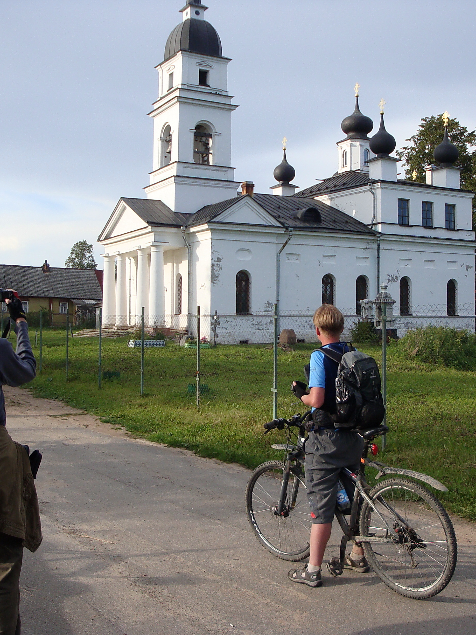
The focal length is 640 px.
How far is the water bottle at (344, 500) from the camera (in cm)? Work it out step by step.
Endpoints: (336, 484), (347, 512)
True span ≈ 20.3 cm
Apparent span = √((347 - 336)² + (512 - 484)²) = 30 px
Depth = focal length · true span / apparent span = 640 · 20.3 / 30 = 433.1 cm
